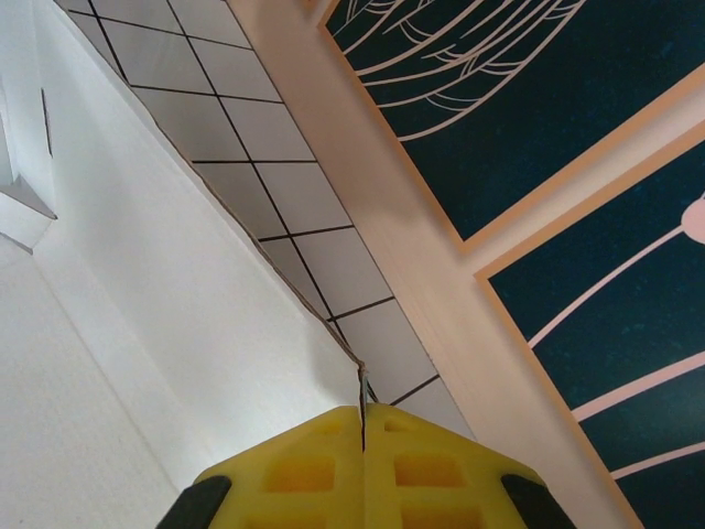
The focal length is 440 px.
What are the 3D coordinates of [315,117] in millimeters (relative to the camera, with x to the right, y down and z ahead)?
(-46, -190, 545)

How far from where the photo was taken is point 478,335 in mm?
439

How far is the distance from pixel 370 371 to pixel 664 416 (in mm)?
245

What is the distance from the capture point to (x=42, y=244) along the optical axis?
10.04 inches

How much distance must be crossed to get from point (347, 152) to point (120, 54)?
10.36 inches

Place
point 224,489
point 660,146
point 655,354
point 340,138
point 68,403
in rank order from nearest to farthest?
point 224,489 → point 68,403 → point 660,146 → point 655,354 → point 340,138

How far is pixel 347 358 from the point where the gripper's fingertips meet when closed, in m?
0.02

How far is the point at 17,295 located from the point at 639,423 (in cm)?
45.1

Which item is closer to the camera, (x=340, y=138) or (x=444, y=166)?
(x=444, y=166)

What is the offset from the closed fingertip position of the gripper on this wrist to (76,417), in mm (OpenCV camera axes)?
(-145, 42, 131)

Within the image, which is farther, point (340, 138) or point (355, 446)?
point (340, 138)

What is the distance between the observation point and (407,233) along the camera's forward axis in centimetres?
47.8

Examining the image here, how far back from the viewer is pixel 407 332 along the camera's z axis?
48.6cm

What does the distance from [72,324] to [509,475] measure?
25.9 cm

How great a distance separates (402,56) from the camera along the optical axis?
17.59 inches

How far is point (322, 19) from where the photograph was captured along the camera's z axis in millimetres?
512

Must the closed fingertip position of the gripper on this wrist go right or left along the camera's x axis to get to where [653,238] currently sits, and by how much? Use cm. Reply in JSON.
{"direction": "right", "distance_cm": 22.5}

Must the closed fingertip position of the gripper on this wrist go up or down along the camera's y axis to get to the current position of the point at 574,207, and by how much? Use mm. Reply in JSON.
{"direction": "up", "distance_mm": 85}

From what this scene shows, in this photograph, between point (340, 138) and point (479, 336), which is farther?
point (340, 138)

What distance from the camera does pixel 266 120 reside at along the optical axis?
53.9 centimetres

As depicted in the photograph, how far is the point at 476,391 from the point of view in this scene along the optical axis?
1.481 feet

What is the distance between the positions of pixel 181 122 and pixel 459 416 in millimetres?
429

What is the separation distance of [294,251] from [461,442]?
1.281ft

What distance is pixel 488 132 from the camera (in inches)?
15.67

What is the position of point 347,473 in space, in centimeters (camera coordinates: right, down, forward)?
(-0.1, 3.0, 6.4)

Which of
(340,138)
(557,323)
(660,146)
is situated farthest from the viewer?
(340,138)

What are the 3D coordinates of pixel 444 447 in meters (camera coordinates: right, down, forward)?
(0.015, 0.029, 0.070)
